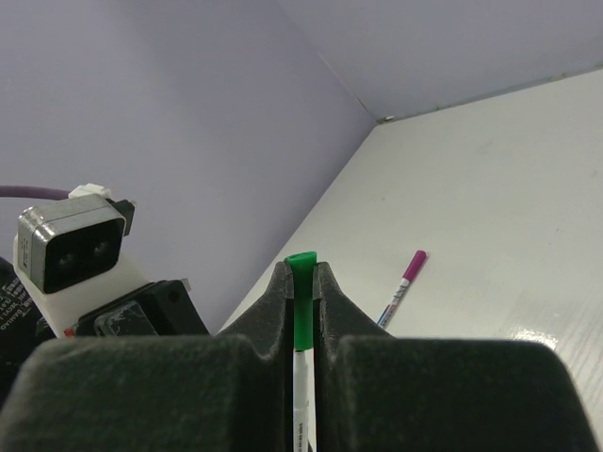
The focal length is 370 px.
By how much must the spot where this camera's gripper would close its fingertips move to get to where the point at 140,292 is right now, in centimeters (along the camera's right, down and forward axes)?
(-9.4, 1.9, 6.0)

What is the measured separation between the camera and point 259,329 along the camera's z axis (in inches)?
3.20

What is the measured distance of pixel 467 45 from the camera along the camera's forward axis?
57.2 cm

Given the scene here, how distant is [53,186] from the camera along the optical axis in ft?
2.130

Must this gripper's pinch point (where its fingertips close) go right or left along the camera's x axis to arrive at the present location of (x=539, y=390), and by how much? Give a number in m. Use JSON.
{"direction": "right", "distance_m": 0.021}

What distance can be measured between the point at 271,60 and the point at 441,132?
39.2 centimetres

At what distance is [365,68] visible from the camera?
773mm

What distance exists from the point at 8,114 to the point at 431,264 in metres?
0.707

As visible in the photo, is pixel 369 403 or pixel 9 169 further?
pixel 9 169

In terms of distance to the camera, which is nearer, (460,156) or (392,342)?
(392,342)

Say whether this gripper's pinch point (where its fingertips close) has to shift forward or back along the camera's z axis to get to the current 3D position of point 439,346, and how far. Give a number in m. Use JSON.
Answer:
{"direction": "back", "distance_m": 0.115}

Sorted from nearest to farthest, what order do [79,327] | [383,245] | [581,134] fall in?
[79,327] < [581,134] < [383,245]

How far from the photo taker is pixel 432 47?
619mm

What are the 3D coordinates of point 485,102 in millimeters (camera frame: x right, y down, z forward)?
(286, -207, 589)

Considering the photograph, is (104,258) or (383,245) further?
(383,245)

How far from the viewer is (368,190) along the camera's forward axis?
68.9 centimetres

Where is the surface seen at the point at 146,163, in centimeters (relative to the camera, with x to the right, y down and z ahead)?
(-31.1, -13.0, 70.9)

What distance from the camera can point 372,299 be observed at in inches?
18.84

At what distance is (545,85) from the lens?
19.76 inches

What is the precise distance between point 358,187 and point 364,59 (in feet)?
0.882

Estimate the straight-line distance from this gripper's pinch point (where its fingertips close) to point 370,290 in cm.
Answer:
36.0

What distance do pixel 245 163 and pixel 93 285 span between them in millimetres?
610

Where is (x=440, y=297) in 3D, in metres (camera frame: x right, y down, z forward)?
(0.144, 0.072, 0.400)

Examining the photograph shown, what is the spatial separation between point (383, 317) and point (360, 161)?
45.1 cm

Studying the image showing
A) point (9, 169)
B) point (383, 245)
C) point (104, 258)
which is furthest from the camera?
point (9, 169)

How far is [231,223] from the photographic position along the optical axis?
2.598 feet

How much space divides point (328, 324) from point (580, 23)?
561mm
